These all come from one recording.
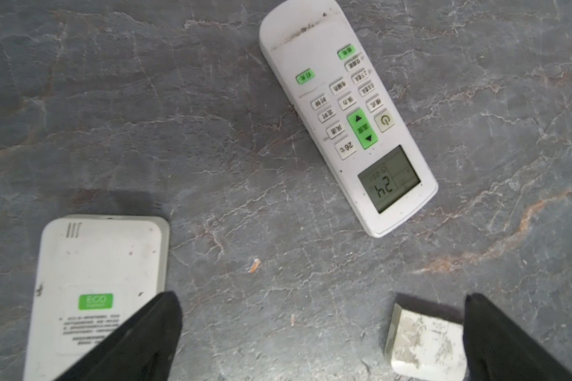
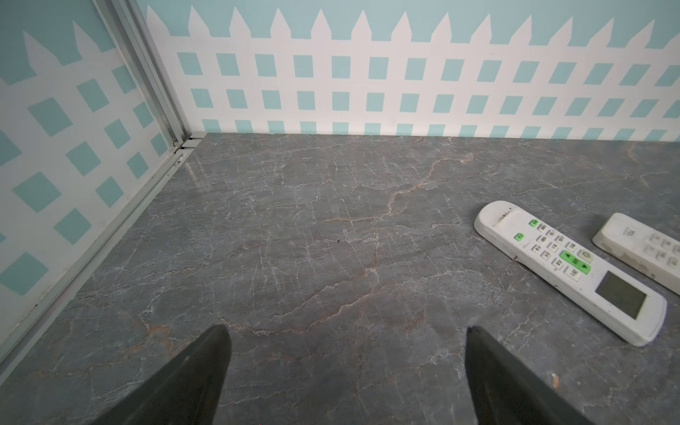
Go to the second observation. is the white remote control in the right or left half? right
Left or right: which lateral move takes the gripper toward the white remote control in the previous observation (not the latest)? left
